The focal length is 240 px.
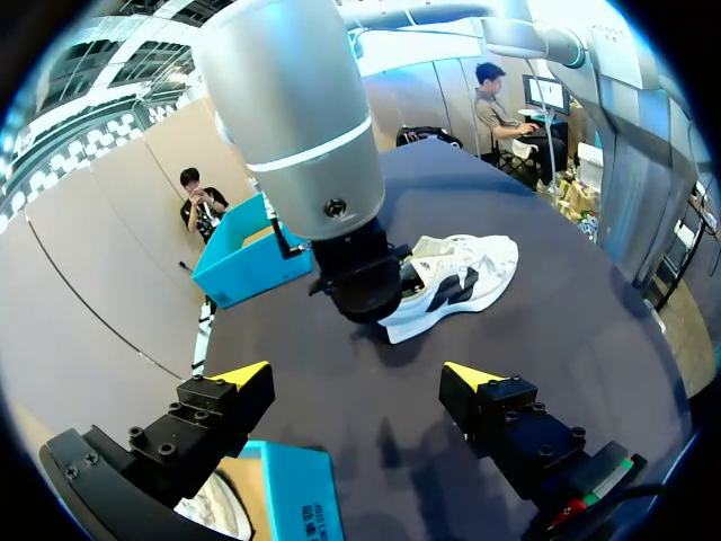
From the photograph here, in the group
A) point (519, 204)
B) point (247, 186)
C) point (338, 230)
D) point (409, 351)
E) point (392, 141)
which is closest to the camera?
point (338, 230)

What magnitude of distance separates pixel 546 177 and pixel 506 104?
3.166 ft

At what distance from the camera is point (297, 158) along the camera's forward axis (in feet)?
0.405

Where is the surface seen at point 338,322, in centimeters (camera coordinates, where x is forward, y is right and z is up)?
(44.5, -3.8, -8.8)

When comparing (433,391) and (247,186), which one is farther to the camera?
(247,186)

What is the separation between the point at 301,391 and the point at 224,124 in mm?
391

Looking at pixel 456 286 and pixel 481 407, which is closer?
pixel 481 407

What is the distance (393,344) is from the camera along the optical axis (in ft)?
1.233

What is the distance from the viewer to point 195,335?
1.692 meters

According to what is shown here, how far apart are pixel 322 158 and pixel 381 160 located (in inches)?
37.11

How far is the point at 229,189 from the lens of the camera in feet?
7.603

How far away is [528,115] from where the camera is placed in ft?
5.165

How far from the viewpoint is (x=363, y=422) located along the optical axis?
30.2 centimetres

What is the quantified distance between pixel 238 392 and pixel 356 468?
0.292 metres

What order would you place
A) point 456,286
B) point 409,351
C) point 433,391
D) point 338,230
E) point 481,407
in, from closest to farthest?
point 481,407 < point 338,230 < point 433,391 < point 456,286 < point 409,351

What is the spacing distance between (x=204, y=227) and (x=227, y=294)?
5.892 feet

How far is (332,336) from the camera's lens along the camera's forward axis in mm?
428

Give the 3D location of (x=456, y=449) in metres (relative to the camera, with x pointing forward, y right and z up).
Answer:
(0.231, 0.128, -0.225)

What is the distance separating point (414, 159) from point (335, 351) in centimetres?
79.5

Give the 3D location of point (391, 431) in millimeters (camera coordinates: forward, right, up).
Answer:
(280, 46, -216)

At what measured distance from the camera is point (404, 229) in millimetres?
567

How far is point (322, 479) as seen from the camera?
22.9 cm

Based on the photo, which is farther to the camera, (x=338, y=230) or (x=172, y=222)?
(x=172, y=222)
